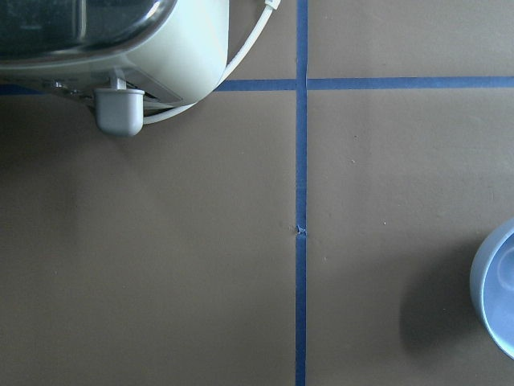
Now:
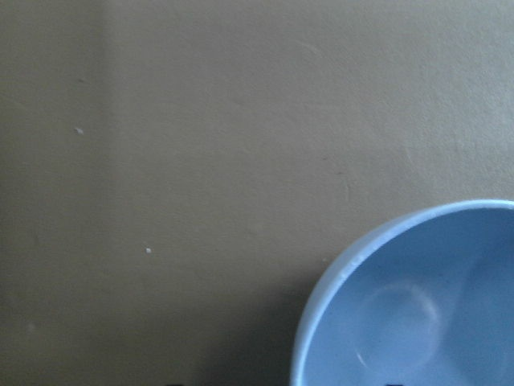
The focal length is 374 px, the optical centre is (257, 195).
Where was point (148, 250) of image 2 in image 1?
[384, 223]
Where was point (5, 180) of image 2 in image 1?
[316, 185]
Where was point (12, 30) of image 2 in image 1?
[324, 112]
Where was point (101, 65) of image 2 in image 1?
[366, 129]
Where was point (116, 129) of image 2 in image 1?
[372, 161]
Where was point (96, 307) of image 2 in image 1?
[357, 250]
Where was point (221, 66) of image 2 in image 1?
[427, 129]
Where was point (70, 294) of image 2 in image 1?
[344, 243]
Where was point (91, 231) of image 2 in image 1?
[356, 212]
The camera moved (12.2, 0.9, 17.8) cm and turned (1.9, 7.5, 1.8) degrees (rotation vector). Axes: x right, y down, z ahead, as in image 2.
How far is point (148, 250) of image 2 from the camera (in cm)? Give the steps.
Match in image 1: (384, 223)
Lens distortion: small
Without the rotation = (384, 223) rotated by (-1.9, -7.5, -1.8) degrees = (333, 231)
Parallax in x = 333 - 148 = 185 px
Pixels from centre = 333 - 257 = 76 px
Depth = (focal length * move right - pixels from centre * move ahead) / parallax = (374 * 12.2 - 76 * 17.8) / 185 = (4562.8 - 1352.8) / 185 = 3210 / 185 = 17.4 cm
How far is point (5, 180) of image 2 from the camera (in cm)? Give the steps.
Match in image 1: (316, 185)
Lens distortion: small
Without the rotation = (316, 185) rotated by (-1.9, -7.5, -1.8) degrees = (266, 196)
Parallax in x = 266 - 5 = 261 px
Pixels from centre = 266 - 257 = 9 px
Depth = (focal length * move right - pixels from centre * move ahead) / parallax = (374 * 12.2 - 9 * 17.8) / 261 = (4562.8 - 160.2) / 261 = 4402.6 / 261 = 16.9 cm
